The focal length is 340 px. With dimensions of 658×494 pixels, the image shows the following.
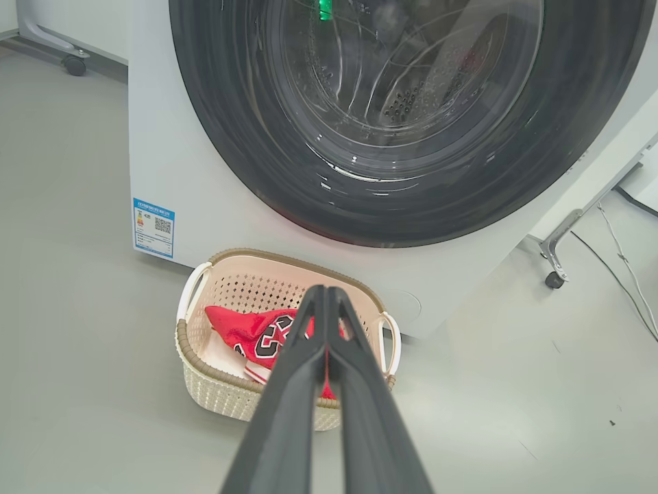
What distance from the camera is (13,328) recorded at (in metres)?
0.440

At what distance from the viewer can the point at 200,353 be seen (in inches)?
18.85

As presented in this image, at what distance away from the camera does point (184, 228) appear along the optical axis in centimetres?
54.3

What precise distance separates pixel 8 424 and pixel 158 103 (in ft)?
1.387

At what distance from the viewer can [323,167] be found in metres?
0.445

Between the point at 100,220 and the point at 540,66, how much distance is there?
2.402 ft

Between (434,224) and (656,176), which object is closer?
(434,224)

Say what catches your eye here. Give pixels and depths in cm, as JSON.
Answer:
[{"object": "basket", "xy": [223, 391], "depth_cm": 37.6}]

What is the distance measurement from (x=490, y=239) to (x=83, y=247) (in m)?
0.678

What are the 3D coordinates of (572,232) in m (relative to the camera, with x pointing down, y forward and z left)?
(-0.075, 1.680, -1.249)

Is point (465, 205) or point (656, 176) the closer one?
point (465, 205)

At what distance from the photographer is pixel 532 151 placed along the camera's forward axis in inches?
15.15

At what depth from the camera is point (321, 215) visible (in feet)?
1.515

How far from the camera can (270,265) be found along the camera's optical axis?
532 millimetres

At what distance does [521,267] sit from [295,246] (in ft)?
3.203

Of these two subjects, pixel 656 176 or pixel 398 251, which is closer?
pixel 398 251

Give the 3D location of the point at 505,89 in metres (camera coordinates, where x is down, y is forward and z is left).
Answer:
(-0.186, 0.396, -0.208)

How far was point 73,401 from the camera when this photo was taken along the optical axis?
0.405 meters
